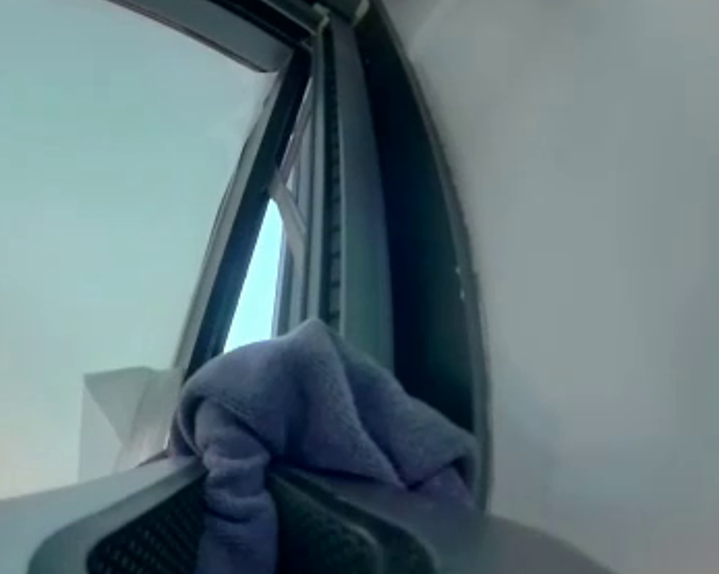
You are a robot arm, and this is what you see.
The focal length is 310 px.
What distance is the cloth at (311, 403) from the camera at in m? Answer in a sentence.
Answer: It's 0.090 meters away.
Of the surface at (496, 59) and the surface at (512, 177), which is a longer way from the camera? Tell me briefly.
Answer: The surface at (496, 59), I'd say.
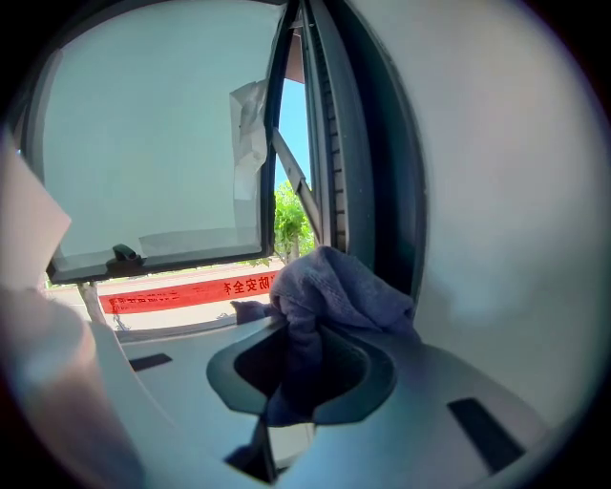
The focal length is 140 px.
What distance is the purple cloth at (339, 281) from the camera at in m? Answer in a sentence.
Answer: It's 0.096 meters away.
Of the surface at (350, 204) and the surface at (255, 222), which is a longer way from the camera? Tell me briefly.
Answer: The surface at (255, 222), I'd say.
